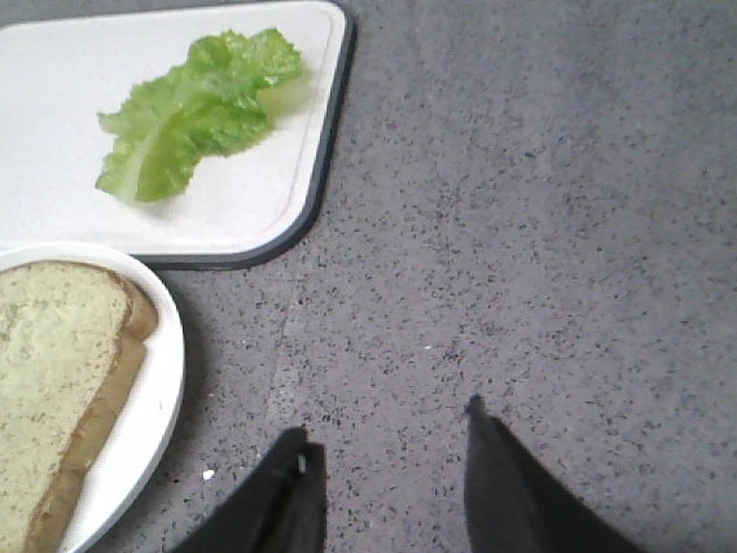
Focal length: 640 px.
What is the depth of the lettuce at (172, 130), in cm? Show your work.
Actual size ~ 14.5 cm
Endpoints: (98, 185), (289, 44)
Apparent size = sqrt((289 - 98)**2 + (185 - 44)**2) = 237 px
Depth = focal length * actual size / apparent size = 640 * 14.5 / 237 = 39.2 cm
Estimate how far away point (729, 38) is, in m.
0.383
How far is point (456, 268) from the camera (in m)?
0.321
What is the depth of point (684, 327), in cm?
28.4
